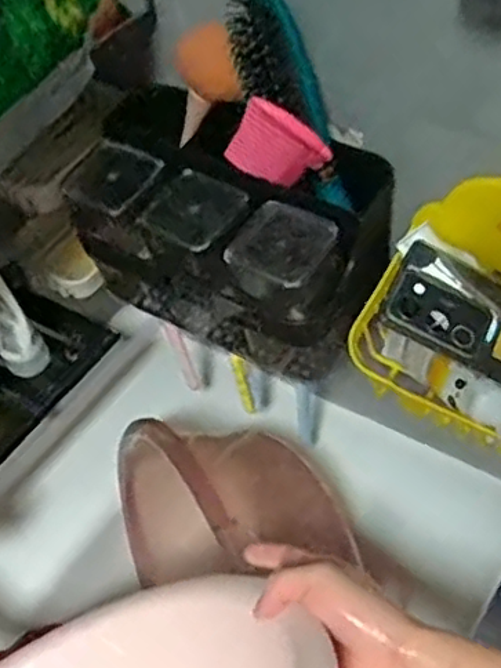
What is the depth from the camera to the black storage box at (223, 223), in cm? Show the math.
Edges: (86, 153), (375, 288)
Physical size across the view ~ 24.6 cm
Apparent size = sqrt((375 - 86)**2 + (288 - 153)**2) = 319 px
Focal length ~ 770 px
Distance from the camera = focal length * physical size / apparent size = 770 * 24.6 / 319 = 59.4 cm
